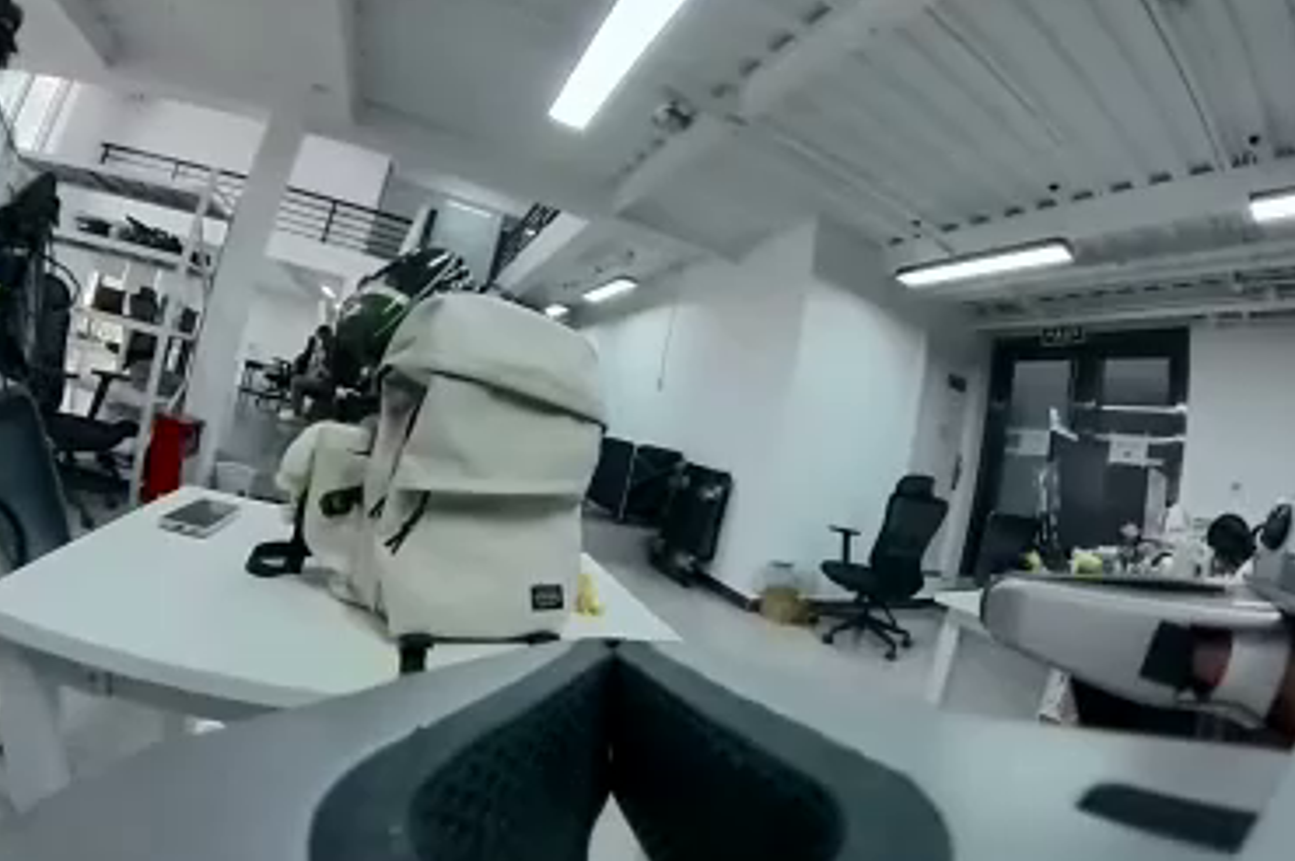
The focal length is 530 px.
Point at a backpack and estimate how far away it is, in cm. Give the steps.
Position in the image: (439, 516)
Opposite edges: (394, 633), (508, 303)
Size in the image = sqrt((508 - 394)^2 + (633 - 303)^2) = 349 px
Physical size ≈ 40.6 cm
Distance from the camera = focal length * physical size / size in the image = 530 * 40.6 / 349 = 61.7 cm
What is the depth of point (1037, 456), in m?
4.106
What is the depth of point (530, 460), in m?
0.629
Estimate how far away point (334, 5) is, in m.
2.025
